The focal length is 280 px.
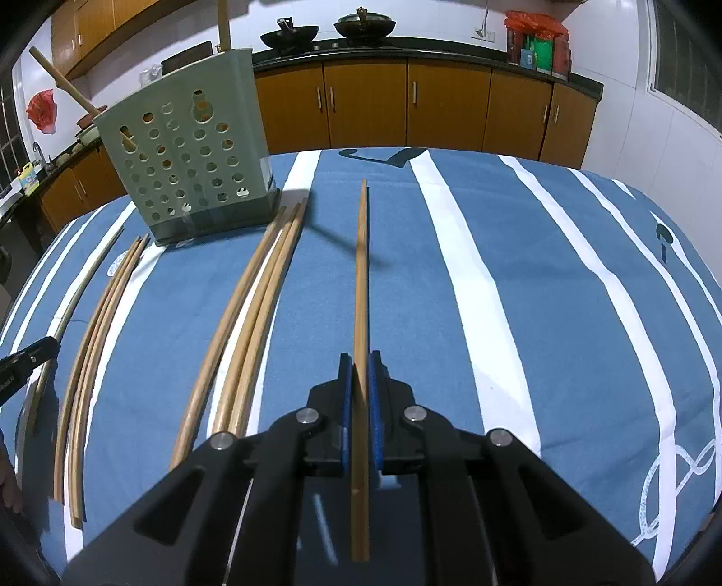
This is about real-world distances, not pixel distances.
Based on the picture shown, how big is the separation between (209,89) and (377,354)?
0.632ft

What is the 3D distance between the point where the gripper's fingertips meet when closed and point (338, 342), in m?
0.022

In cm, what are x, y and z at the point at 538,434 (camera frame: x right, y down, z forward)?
(8.7, 6.8, 10.1)

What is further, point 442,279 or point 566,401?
point 442,279

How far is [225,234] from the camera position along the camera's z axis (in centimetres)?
21.4

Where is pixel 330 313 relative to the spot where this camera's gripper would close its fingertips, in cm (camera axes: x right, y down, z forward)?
(-1.8, -2.5, 2.7)

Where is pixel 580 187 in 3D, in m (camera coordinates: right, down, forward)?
(0.305, -0.148, 0.271)

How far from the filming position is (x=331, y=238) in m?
0.200

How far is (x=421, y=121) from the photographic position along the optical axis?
1155mm

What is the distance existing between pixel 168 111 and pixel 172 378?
17.9 centimetres

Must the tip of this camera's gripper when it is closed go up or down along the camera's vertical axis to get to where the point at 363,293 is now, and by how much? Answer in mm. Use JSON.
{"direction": "up", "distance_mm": 37}

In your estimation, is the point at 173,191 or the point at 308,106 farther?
the point at 308,106

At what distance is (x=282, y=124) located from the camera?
1.149 meters

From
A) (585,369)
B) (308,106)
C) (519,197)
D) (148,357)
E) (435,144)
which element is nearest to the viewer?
(585,369)

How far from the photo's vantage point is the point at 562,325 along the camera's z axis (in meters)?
0.140

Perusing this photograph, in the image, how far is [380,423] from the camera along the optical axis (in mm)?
78

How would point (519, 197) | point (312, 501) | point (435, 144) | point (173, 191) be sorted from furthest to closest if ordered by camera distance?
point (435, 144), point (519, 197), point (173, 191), point (312, 501)

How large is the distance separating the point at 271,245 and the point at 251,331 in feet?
0.255

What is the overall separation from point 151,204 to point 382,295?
21.4cm

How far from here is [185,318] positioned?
6.23 inches

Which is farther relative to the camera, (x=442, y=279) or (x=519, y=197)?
(x=519, y=197)

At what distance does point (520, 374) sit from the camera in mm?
124

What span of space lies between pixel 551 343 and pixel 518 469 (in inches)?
4.27

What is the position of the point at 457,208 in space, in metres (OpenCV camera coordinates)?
(0.085, -0.074, 0.222)

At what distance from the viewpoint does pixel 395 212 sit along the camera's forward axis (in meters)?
0.219

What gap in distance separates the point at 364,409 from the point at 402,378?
2.5 cm

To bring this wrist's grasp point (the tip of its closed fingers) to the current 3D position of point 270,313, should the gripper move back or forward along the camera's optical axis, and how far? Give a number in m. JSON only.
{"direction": "forward", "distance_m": 0.026}
